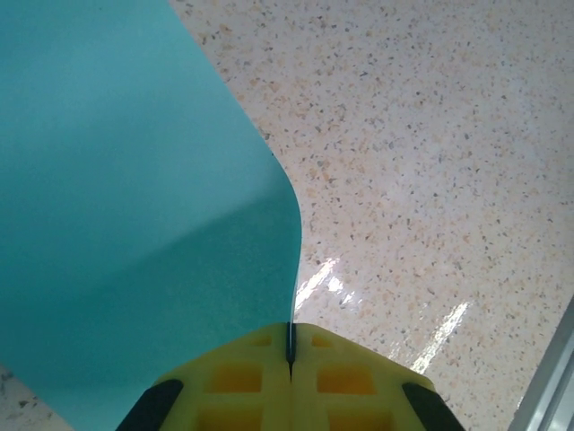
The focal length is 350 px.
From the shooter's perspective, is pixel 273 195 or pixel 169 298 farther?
pixel 273 195

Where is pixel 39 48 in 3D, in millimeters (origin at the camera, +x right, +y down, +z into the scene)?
(-76, -51, 106)

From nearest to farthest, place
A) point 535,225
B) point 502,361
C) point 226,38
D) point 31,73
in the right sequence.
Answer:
point 31,73 < point 226,38 < point 502,361 < point 535,225

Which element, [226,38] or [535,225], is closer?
[226,38]

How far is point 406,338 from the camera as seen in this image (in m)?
0.179

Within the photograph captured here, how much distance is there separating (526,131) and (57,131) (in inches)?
10.84

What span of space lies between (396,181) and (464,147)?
0.199 feet

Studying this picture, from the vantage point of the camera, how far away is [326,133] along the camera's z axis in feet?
0.533

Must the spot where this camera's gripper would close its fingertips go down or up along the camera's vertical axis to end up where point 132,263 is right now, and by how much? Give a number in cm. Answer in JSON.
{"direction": "up", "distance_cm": 1.8}

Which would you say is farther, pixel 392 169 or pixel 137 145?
pixel 392 169

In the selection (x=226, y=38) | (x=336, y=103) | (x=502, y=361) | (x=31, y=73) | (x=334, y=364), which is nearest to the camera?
(x=334, y=364)

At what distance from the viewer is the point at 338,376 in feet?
0.234

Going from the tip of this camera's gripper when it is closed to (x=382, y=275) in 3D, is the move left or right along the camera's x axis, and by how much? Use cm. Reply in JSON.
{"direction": "right", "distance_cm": 4.6}

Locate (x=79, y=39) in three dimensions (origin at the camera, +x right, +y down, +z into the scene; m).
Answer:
(-0.067, -0.057, 0.112)

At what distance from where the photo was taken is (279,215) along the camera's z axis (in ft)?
0.482

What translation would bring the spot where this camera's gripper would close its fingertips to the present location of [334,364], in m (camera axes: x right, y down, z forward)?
(0.008, -0.004, -0.023)

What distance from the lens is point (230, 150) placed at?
0.453 feet

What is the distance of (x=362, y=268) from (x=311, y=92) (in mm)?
87

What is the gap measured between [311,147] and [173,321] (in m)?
0.092

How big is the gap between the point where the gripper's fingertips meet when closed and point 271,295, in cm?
4.9

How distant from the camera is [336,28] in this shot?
169 mm

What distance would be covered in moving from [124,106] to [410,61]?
151 millimetres

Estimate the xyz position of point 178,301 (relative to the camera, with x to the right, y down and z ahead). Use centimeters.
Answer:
(-3.8, 3.1, 12.3)

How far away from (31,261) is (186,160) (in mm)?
58

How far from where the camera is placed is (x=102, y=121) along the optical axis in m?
0.114

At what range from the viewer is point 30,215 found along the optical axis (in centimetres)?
10.4

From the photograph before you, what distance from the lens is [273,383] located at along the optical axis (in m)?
0.063
